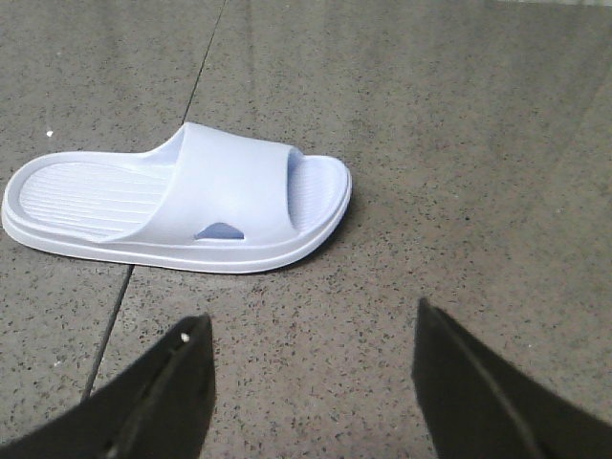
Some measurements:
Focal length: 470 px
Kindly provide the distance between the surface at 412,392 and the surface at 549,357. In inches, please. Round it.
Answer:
approximately 3 in
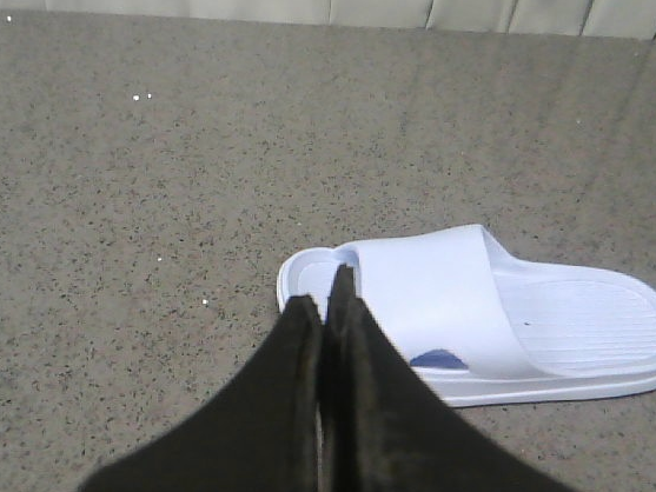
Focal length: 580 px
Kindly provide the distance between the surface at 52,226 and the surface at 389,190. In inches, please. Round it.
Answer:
approximately 10 in
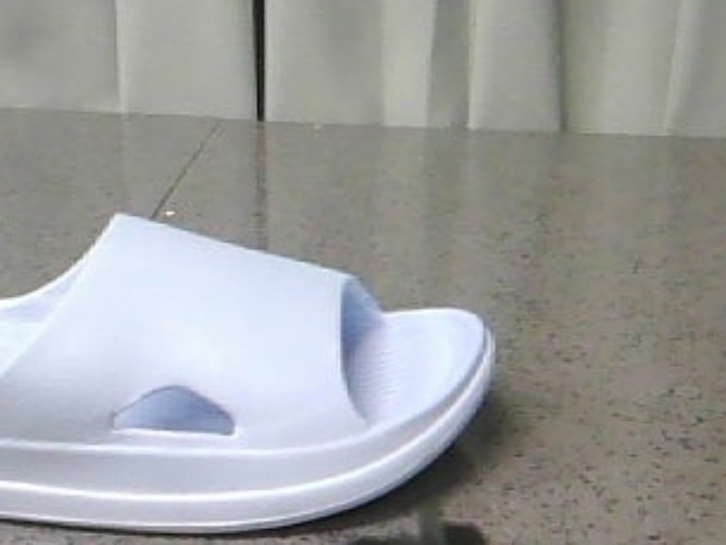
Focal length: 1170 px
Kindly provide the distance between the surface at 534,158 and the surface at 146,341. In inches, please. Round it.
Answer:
approximately 16 in
